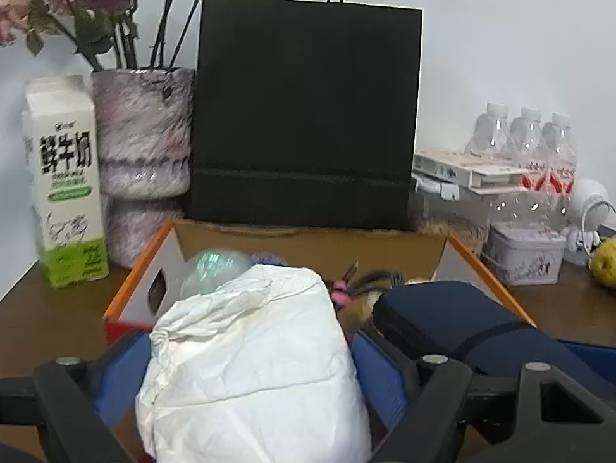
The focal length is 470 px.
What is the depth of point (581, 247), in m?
0.615
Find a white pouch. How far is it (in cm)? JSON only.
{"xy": [250, 381], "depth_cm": 12.6}
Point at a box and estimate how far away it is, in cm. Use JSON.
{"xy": [525, 255], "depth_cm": 53.5}
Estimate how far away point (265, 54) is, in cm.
49.6
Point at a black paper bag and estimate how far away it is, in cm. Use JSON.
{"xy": [307, 92], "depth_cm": 50.5}
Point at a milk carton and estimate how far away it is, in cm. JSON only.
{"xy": [61, 138], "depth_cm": 46.4}
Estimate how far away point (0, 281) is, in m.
0.693
